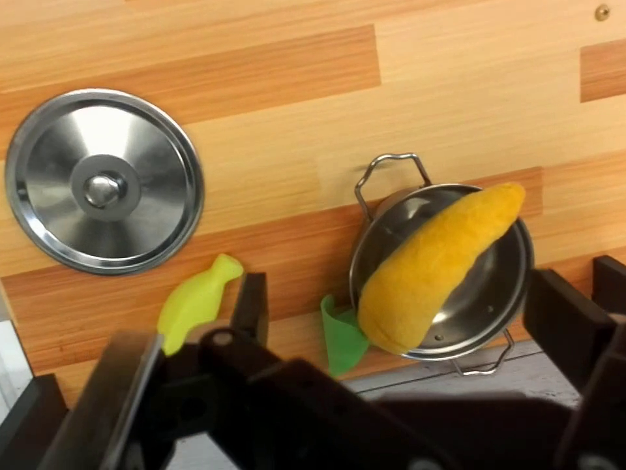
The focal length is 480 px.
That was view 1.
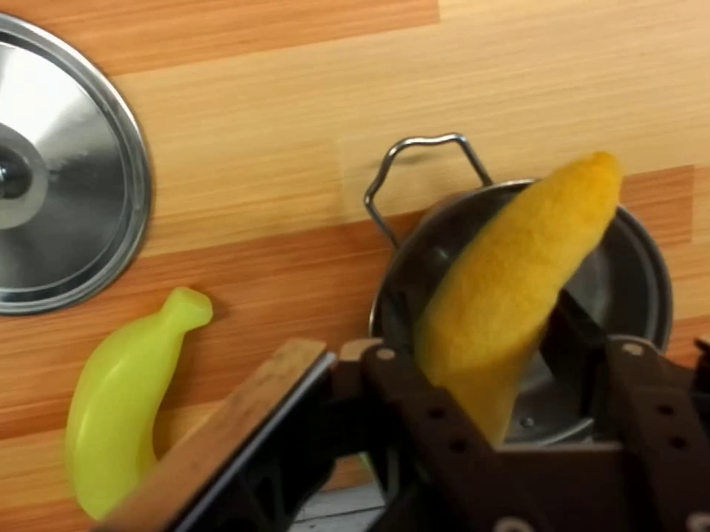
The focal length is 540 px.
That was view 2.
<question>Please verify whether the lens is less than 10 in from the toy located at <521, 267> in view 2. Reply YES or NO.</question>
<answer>YES.</answer>
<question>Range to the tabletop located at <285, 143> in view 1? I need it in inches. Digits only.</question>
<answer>10.3</answer>
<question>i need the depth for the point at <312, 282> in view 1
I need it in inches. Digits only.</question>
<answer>11.3</answer>
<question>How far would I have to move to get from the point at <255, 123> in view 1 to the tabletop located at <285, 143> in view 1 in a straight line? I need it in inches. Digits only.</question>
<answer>0.8</answer>
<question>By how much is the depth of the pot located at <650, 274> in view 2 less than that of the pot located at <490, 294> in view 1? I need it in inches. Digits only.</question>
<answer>4.5</answer>
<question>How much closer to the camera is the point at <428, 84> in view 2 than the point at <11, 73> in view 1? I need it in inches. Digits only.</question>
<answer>2.1</answer>
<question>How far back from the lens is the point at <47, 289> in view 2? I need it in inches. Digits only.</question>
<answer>8.0</answer>
